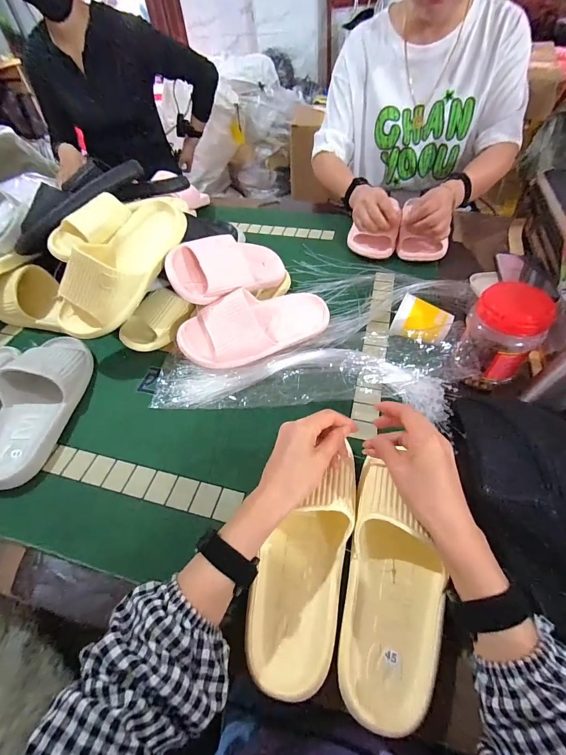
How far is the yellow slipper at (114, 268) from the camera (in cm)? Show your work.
Edges: (160, 198), (69, 335)
Actual size across the view ~ 25.4 cm
Size in pixels = sqrt((160 - 69)**2 + (335 - 198)**2) = 164 px
Focal length ~ 350 px
Distance = focal length * actual size / size in pixels = 350 * 25.4 / 164 = 54.2 cm
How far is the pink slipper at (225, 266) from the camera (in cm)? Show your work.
Edges: (168, 281), (278, 254)
Actual size across the view ~ 19.1 cm
Size in pixels = sqrt((278 - 168)**2 + (281 - 254)**2) = 113 px
Distance = focal length * actual size / size in pixels = 350 * 19.1 / 113 = 59.2 cm
